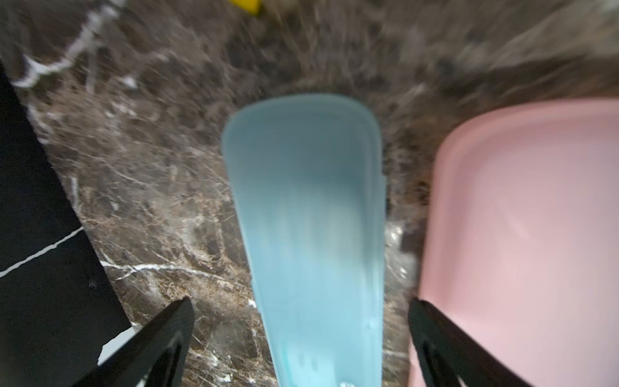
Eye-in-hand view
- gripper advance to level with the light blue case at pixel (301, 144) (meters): 0.048
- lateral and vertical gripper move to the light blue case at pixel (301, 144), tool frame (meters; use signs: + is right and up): [-0.001, 0.056]
